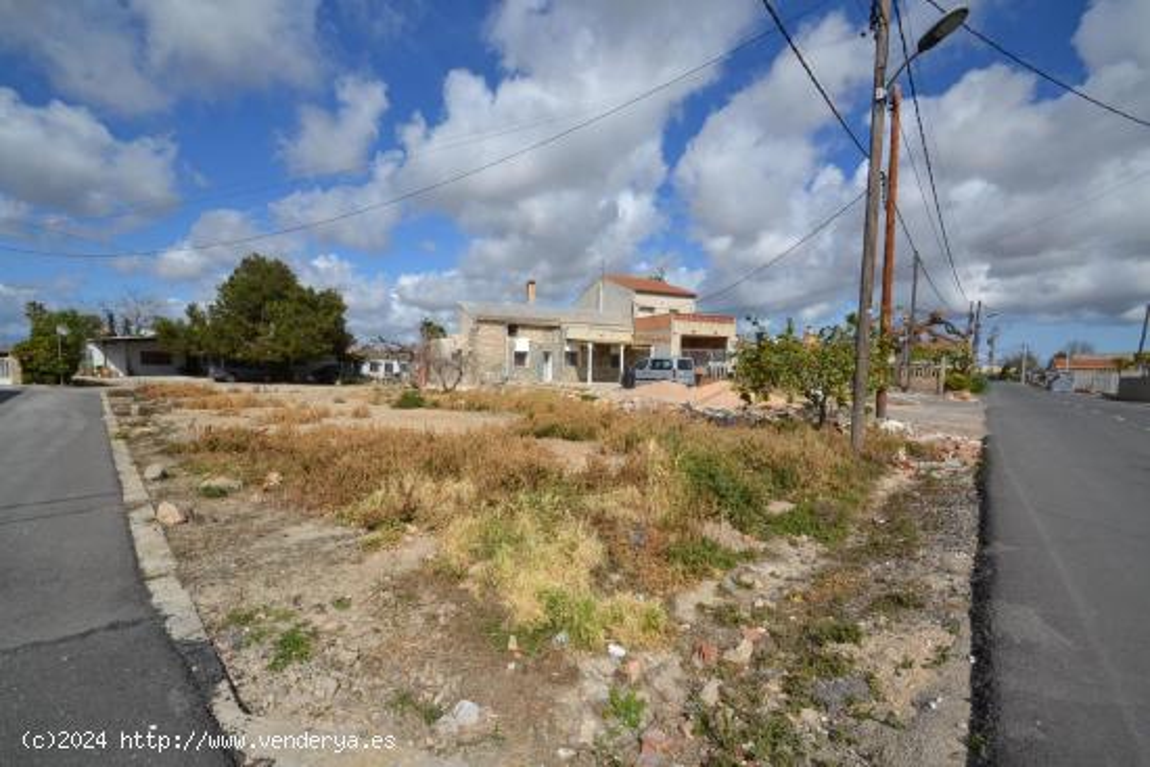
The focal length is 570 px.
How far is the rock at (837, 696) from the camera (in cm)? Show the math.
Edge pixels: (811, 699), (870, 689)
True size ≈ 33.6 cm
Size in the image = √((870 - 811)² + (699 - 689)²) = 60 px
Depth = focal length × true size / size in the image = 570 × 33.6 / 60 = 319.2 cm
